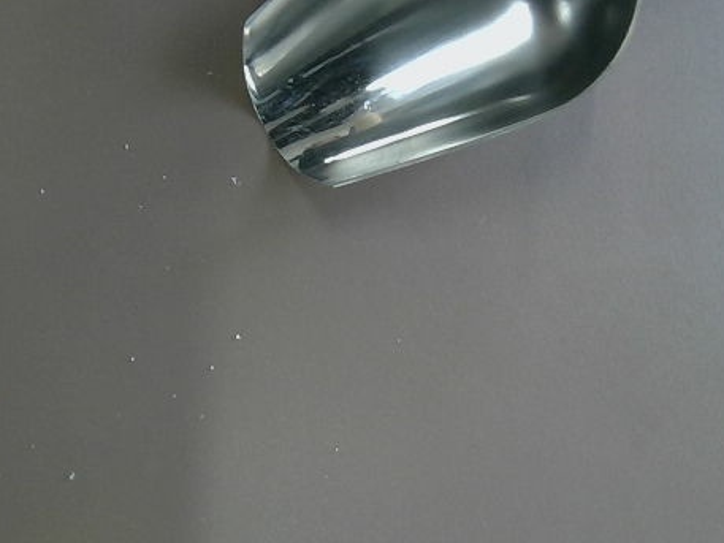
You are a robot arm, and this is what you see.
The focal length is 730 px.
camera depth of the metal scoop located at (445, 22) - 26.4 cm.
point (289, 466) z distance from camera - 30.3 cm.
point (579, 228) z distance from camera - 30.0 cm.
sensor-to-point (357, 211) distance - 29.5 cm.
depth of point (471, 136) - 27.2 cm.
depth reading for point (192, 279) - 29.4 cm.
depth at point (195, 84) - 28.7 cm.
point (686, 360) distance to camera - 30.8 cm.
